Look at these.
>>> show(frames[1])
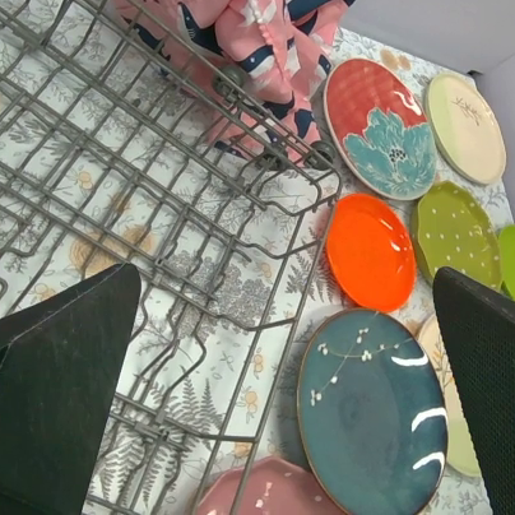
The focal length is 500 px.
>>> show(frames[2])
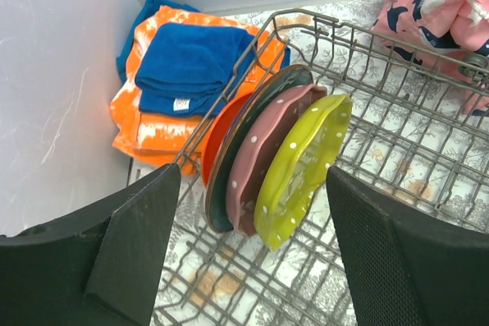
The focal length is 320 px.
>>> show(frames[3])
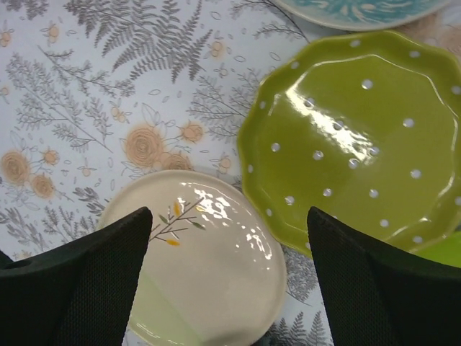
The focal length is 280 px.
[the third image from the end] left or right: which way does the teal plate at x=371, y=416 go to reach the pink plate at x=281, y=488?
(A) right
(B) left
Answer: B
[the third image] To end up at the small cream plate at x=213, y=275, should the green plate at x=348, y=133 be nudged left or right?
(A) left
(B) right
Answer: A
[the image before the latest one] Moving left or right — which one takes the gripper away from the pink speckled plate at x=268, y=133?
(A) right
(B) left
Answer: B
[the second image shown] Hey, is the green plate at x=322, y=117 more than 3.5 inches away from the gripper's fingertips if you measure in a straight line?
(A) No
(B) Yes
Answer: B
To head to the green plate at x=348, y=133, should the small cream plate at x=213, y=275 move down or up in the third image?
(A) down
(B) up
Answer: B
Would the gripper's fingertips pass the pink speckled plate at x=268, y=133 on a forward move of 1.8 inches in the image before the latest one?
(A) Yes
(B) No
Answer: B
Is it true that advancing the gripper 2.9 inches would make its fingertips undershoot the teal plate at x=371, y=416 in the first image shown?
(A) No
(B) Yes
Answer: B
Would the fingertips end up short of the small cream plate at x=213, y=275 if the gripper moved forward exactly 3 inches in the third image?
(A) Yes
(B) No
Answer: B
